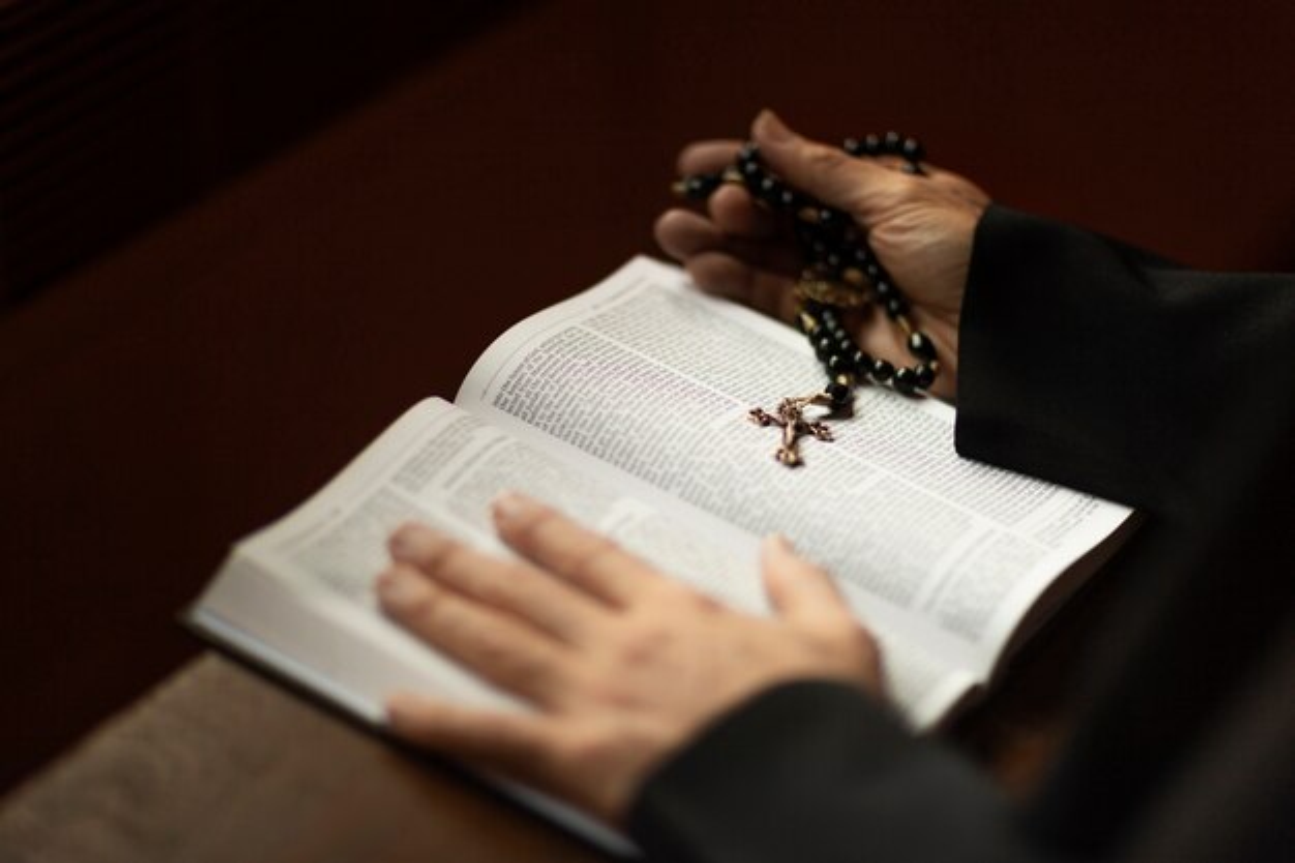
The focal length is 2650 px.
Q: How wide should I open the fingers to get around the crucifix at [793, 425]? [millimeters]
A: 22 millimeters
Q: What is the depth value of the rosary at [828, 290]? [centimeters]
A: 97.1 centimeters
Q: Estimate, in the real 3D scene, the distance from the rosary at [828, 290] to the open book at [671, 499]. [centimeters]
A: 14.9 centimeters
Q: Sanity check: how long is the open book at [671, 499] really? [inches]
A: 11.3 inches
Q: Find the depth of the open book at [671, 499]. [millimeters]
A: 856 millimeters
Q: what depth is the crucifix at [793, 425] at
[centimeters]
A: 89.2 centimeters
